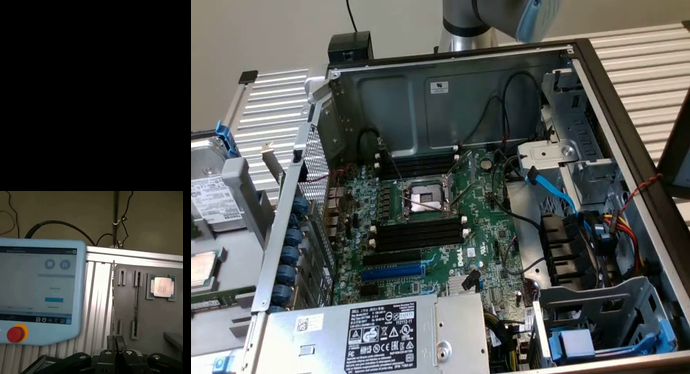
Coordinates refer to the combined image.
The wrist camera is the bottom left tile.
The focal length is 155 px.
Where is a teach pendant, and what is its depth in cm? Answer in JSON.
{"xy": [24, 291], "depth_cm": 33.6}
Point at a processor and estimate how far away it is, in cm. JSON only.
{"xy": [162, 287], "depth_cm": 33.8}
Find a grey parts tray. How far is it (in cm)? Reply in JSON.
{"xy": [154, 319], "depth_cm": 34.5}
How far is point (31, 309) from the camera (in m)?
0.329
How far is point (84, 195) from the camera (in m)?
1.288
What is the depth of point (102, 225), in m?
1.243
